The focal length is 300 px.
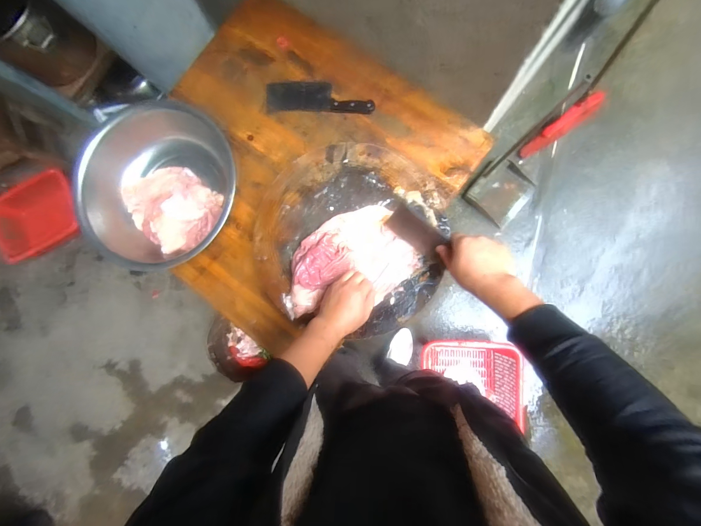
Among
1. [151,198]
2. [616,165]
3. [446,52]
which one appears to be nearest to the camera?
[446,52]

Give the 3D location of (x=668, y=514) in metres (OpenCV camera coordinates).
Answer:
(0.236, 0.187, 0.225)

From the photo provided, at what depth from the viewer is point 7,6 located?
819 mm

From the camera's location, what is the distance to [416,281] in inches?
24.55

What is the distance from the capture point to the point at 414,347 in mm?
1284

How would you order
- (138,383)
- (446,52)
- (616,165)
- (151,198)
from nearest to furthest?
(446,52), (151,198), (616,165), (138,383)

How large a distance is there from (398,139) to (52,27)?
1.11 metres

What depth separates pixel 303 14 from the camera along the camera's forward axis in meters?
0.78

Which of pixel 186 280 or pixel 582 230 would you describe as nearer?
pixel 186 280

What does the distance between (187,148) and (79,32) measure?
0.69 m

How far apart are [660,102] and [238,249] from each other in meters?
1.71

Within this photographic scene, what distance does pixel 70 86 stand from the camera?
3.338ft

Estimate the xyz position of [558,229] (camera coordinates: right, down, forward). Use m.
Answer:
(0.872, -0.139, 1.264)

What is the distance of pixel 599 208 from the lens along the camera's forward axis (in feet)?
4.08

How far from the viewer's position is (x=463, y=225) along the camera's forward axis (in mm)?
1326

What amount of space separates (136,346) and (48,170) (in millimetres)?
912

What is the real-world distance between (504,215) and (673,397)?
3.172 ft

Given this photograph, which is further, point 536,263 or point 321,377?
point 536,263

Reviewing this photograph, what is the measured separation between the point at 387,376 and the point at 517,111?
4.017 ft

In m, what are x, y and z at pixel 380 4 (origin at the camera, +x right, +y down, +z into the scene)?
(0.060, -0.522, 0.609)

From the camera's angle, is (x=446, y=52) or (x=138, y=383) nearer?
(x=446, y=52)

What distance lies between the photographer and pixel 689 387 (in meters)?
1.17

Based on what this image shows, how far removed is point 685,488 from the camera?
22.7 cm
